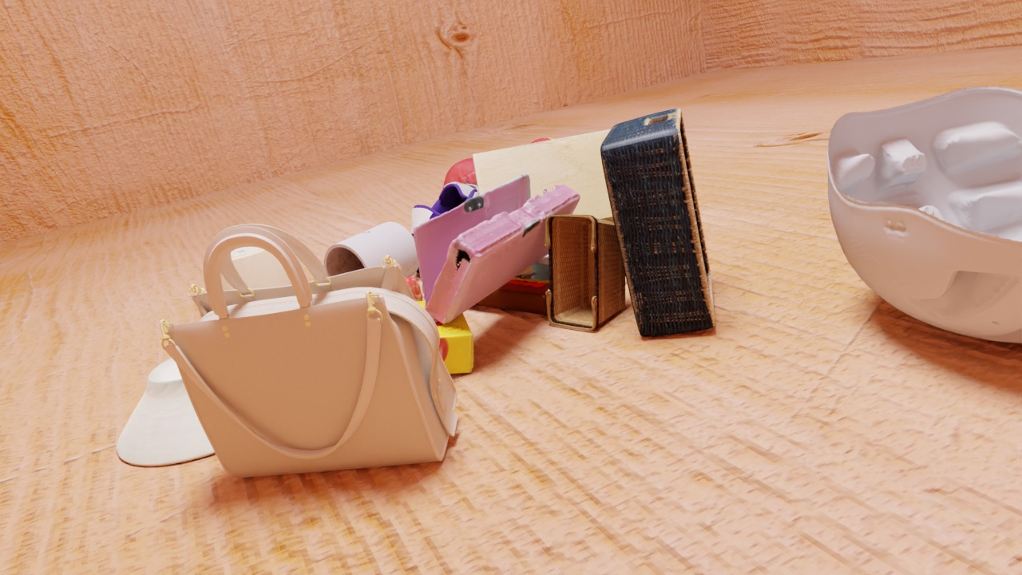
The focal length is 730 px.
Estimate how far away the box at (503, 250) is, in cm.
75.7
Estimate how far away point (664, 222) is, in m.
0.665
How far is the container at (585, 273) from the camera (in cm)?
74.3
